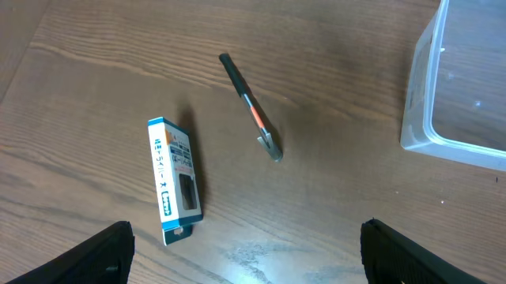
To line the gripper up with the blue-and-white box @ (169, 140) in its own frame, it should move 10.3 centimetres left and 6.3 centimetres down.
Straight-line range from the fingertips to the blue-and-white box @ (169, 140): 24.2 centimetres.
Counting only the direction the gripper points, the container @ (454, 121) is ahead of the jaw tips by 24.3 centimetres.
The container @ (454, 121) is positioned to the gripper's right.
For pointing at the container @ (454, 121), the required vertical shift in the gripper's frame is down.
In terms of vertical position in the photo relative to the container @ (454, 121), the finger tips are further down.
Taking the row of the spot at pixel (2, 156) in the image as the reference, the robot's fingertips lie below it.
